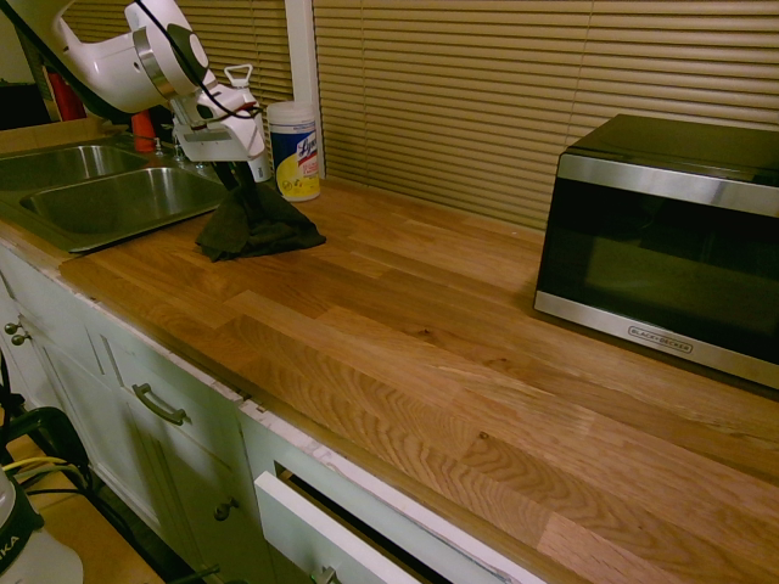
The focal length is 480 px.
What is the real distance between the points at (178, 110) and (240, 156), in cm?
11.7
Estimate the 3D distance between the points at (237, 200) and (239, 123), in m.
0.179
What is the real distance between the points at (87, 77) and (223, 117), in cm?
18.8
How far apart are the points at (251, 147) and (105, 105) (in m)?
0.208
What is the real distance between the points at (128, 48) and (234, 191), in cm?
29.9
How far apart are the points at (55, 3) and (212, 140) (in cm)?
32.8
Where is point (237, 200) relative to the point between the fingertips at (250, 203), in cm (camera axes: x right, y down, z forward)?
-2.2, -0.6, -0.5
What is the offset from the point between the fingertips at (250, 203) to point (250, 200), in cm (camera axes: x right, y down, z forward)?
0.8, -0.1, -2.9
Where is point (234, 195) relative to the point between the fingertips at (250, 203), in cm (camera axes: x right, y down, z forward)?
-2.8, -1.5, -0.8
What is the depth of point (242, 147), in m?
0.779
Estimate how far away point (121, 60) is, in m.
0.644
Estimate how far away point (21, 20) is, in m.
0.520
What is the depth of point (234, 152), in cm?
80.6
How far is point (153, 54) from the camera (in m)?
0.645
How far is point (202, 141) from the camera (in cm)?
84.2
